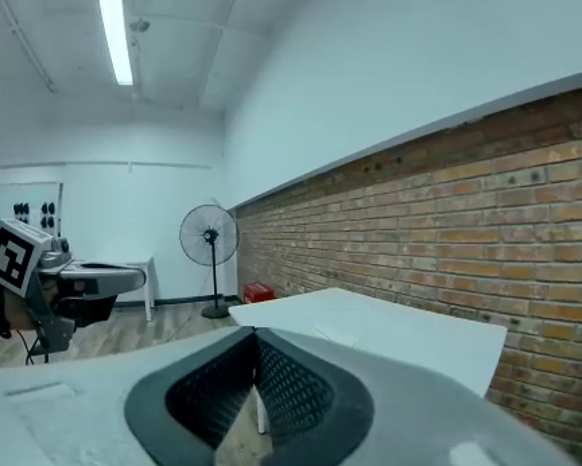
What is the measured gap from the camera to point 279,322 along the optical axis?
0.692 metres

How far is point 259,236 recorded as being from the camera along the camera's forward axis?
2285 mm

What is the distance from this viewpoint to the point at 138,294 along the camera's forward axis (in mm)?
2332

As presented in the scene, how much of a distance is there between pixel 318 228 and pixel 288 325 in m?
0.847

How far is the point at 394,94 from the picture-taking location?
28.66 inches

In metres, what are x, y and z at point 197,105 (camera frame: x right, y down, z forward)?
(-1.465, -2.086, 2.764)

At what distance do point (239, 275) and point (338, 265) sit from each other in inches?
79.95

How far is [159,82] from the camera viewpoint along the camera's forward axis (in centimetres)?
207.4

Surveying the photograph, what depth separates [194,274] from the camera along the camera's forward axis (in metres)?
2.783

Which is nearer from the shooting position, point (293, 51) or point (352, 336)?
point (352, 336)

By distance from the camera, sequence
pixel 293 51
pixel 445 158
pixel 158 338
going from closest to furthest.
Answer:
1. pixel 445 158
2. pixel 293 51
3. pixel 158 338

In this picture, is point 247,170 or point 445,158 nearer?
point 445,158

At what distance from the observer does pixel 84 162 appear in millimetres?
1940

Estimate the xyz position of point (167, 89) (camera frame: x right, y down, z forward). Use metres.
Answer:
(-1.722, -2.106, 2.255)

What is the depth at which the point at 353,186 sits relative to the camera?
114.3 cm

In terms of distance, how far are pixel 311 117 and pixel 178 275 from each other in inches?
105.01

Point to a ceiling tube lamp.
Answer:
(116, 37)

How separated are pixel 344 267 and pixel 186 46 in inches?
108.44
